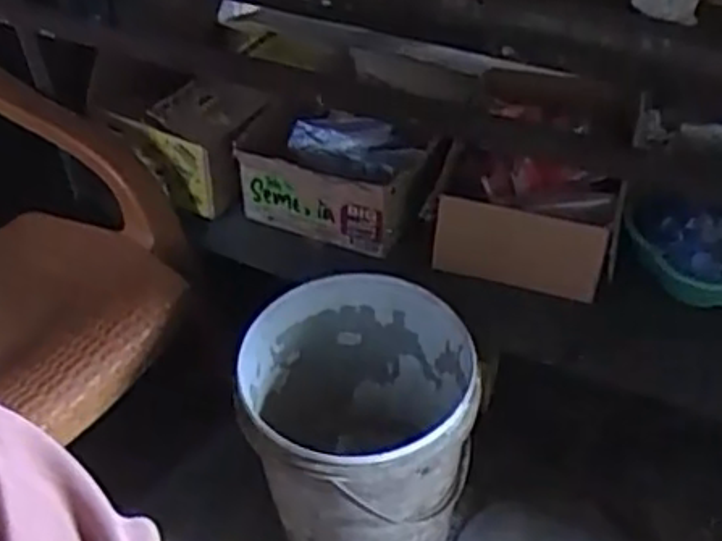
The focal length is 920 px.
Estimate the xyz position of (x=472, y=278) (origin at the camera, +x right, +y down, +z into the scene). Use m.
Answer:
(0.163, 0.012, 1.352)

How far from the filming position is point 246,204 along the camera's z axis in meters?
1.39

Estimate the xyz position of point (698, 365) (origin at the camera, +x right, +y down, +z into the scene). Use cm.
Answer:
(45.6, 12.9, 125.1)

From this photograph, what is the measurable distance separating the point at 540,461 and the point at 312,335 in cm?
40.6

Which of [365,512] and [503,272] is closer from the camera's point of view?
[365,512]

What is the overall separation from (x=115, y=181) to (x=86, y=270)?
14.2 cm

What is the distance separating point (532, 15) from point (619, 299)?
476mm

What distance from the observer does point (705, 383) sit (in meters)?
1.25

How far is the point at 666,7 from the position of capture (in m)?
0.98

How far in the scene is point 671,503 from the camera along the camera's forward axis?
1.36 meters

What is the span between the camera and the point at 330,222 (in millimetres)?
1356

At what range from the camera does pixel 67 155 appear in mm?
1421

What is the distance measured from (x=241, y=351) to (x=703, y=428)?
65.1 cm

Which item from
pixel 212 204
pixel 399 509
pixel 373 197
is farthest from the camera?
pixel 212 204

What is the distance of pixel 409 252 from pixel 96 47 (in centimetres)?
53.8

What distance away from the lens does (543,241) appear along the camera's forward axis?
1.26 m

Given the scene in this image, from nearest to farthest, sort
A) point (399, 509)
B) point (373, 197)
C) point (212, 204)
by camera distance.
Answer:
point (399, 509) < point (373, 197) < point (212, 204)

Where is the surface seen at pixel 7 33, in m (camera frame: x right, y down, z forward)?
(-0.523, -0.351, 1.360)

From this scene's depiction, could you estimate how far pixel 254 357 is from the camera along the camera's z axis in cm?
122.4

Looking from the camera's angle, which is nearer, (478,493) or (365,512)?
(365,512)

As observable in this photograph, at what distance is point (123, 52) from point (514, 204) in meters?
0.60

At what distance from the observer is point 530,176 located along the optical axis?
1.28 meters

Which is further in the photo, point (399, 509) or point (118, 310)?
point (118, 310)
